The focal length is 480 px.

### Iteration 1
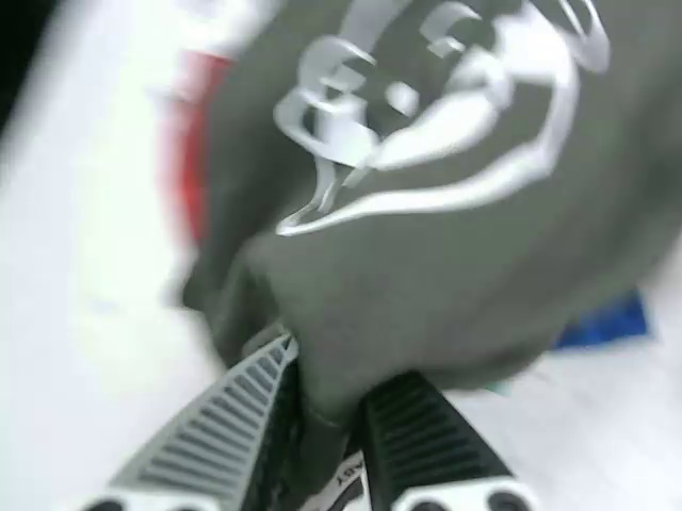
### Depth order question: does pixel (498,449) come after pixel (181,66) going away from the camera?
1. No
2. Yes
1.


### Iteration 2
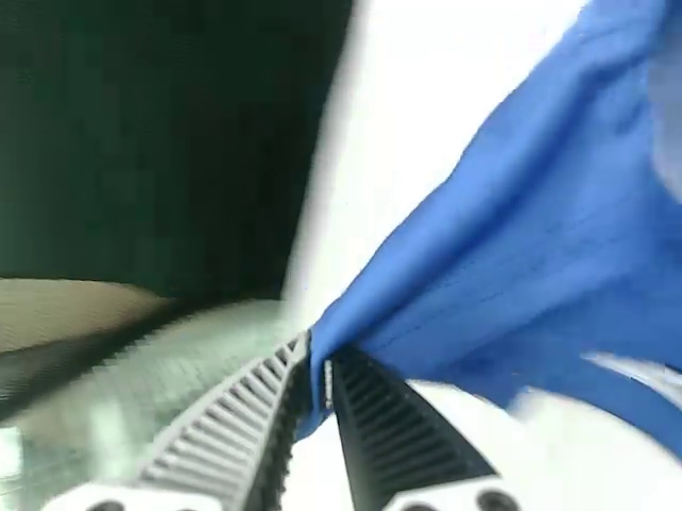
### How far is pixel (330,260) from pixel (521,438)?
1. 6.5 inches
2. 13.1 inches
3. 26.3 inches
1.

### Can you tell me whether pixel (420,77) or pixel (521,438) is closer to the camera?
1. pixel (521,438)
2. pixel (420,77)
1.

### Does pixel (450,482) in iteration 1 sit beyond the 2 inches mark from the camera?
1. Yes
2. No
1.


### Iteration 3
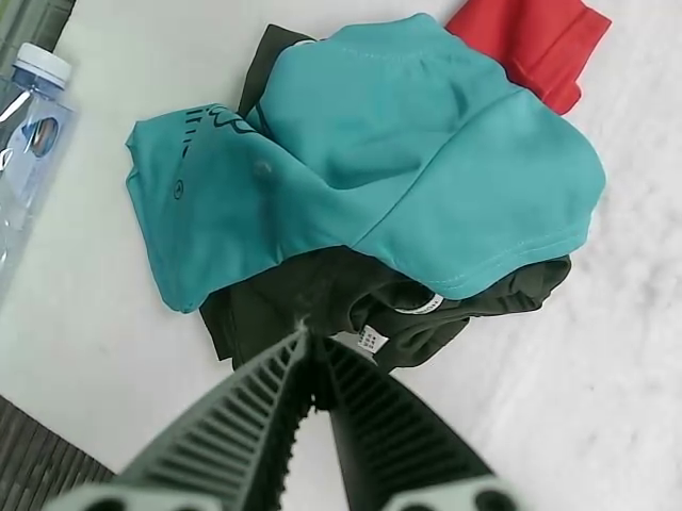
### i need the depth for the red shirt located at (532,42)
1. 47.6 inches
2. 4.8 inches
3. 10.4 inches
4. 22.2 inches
3.

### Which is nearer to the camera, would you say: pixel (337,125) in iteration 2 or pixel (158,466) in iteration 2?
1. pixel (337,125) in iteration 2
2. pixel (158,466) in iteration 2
2.

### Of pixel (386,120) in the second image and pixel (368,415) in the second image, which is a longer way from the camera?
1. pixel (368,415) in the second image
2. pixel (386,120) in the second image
2.

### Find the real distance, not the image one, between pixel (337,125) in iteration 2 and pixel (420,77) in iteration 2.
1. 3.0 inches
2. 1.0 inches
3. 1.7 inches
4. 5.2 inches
1.

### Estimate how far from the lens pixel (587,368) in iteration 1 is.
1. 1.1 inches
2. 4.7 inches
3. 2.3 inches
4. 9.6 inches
4.

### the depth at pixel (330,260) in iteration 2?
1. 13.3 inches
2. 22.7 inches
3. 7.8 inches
1.

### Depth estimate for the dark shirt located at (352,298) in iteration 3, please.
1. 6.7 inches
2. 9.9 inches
2.

